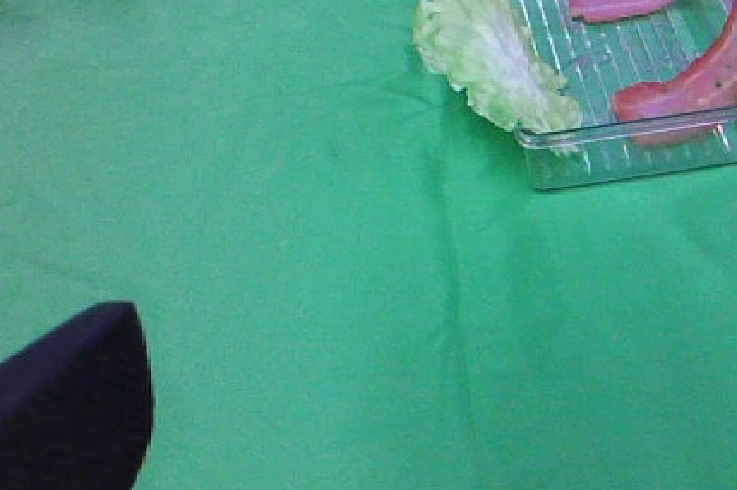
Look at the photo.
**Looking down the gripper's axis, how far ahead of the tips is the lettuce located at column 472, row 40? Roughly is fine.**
32 centimetres or so.

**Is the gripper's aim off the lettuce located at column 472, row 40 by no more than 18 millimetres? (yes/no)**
No

